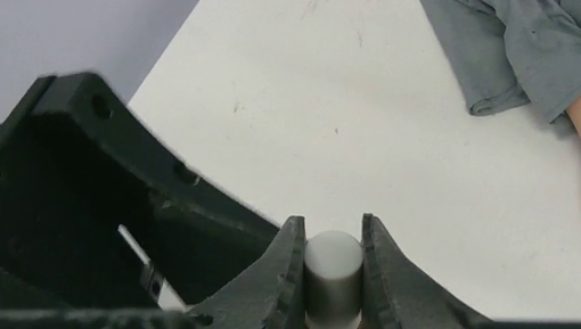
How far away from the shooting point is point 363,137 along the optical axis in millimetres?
504

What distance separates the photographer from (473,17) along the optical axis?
19.70 inches

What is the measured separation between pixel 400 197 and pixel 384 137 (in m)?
0.07

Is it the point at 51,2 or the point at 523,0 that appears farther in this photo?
the point at 51,2

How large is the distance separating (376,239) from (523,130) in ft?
1.25

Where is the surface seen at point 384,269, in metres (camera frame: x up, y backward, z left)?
(-0.021, -0.098, -0.019)

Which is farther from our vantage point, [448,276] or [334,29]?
[334,29]

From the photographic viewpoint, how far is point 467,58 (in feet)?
1.58

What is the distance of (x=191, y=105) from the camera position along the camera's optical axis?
2.020 ft

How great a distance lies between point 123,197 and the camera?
5.76 inches

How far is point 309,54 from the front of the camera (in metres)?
0.58

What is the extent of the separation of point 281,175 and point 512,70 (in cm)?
25.6

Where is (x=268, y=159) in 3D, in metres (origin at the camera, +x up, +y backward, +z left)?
(0.005, -0.539, 0.022)

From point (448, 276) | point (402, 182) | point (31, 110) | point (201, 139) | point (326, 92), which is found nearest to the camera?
point (31, 110)

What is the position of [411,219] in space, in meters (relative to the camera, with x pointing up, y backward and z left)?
(-0.051, -0.449, -0.114)

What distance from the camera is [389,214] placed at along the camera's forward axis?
45.9cm

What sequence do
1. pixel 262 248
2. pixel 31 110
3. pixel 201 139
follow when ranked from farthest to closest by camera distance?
pixel 201 139
pixel 262 248
pixel 31 110

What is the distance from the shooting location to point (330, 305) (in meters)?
0.12

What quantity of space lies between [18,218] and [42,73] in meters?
0.55

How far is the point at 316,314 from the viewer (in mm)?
122

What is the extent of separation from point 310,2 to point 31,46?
32.7 cm

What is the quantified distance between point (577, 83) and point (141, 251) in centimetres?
36.6

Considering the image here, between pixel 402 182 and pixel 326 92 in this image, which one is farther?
pixel 326 92
